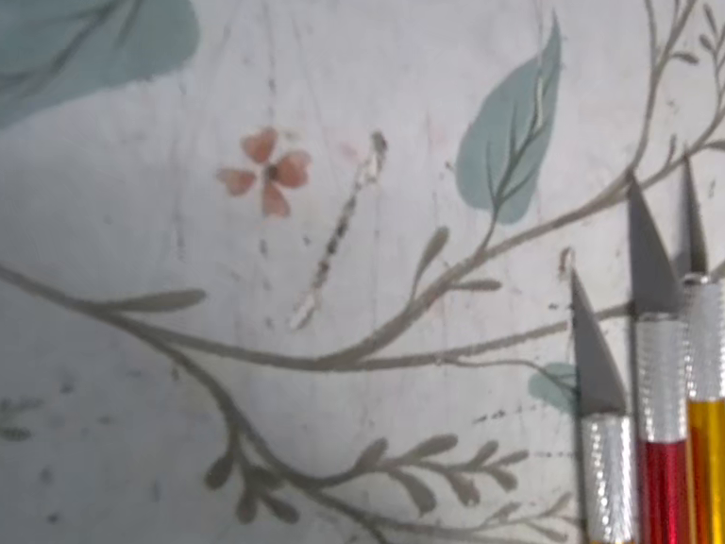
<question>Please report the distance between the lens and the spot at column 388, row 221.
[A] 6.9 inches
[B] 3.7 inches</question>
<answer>[B]</answer>
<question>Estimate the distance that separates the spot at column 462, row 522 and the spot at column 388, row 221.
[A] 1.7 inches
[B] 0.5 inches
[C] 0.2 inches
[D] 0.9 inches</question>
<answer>[A]</answer>
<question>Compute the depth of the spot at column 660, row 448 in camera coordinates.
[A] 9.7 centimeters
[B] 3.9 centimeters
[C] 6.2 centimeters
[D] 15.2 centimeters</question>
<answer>[A]</answer>
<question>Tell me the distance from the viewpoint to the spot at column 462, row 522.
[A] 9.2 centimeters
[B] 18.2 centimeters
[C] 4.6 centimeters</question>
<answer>[A]</answer>
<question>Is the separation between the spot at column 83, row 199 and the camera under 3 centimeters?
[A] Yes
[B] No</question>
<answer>[B]</answer>
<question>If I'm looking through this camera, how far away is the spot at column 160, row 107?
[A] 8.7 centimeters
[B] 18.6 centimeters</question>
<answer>[A]</answer>
